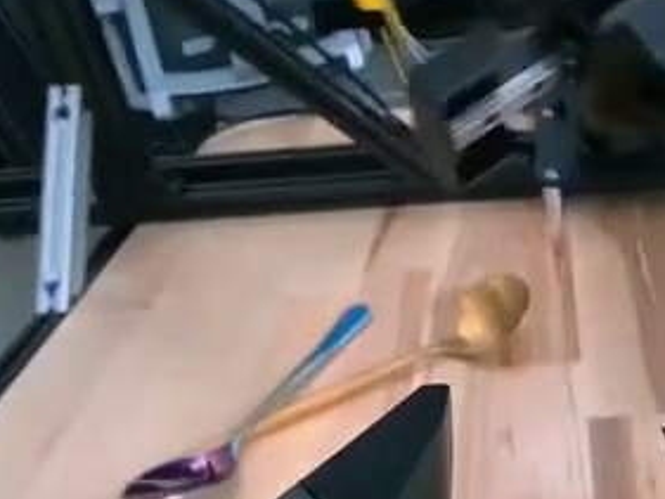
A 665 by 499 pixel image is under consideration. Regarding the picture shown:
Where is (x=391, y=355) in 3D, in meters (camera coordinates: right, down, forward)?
(0.033, 0.057, 0.414)

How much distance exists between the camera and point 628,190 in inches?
19.79

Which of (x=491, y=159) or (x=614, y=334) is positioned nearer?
(x=491, y=159)

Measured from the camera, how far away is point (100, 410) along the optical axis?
42.7cm

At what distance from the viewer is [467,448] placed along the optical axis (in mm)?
345

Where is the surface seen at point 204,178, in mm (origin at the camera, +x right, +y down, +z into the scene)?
(-92, -53, 619)

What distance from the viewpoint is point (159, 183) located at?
0.60m

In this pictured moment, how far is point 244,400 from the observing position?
1.341 feet

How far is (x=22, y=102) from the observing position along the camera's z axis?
2761 millimetres

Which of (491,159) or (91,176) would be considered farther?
(91,176)

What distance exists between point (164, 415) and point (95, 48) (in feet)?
0.87

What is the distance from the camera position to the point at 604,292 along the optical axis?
0.42 meters

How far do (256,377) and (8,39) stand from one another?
2584 mm

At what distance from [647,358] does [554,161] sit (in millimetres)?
188

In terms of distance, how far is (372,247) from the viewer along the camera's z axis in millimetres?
513

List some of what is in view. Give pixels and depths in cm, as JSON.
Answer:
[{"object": "purple spoon", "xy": [178, 476], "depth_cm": 36.2}, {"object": "gold spoon", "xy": [483, 320], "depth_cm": 40.5}]

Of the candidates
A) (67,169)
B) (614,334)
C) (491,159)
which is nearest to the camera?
(491,159)

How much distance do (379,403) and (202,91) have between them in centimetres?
160.3
